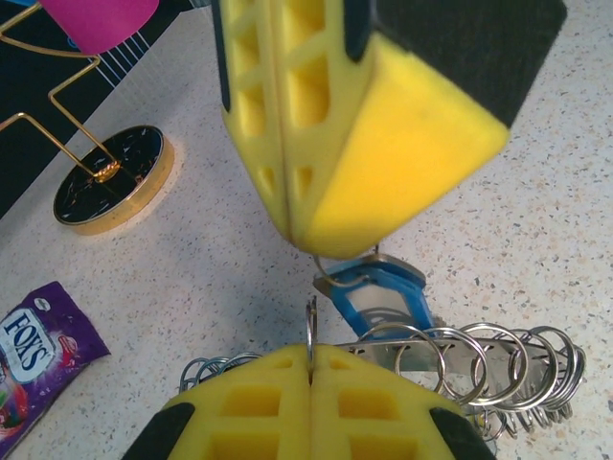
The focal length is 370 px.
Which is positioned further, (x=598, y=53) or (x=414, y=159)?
(x=598, y=53)

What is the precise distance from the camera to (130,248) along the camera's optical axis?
37.3 cm

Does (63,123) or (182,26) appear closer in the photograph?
(63,123)

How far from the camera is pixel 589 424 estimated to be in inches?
6.88

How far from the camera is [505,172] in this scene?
267 millimetres

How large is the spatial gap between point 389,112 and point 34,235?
0.534m

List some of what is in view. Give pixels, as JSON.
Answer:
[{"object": "blue-tagged key", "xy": [378, 295]}]

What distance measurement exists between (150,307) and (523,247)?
0.948 feet

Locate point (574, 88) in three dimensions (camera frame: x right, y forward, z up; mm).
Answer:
(208, 286, 109)

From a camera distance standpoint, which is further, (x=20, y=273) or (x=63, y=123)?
(x=63, y=123)

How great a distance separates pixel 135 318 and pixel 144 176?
0.524ft

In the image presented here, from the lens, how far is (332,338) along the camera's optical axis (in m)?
0.245

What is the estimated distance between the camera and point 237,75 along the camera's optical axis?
0.078 m

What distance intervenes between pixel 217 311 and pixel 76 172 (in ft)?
1.013

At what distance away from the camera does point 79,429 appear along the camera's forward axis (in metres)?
0.276

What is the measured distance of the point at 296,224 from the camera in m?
0.068

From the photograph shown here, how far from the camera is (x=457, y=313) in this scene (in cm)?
22.5

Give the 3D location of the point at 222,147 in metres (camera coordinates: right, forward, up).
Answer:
(-0.093, 0.415, 0.092)
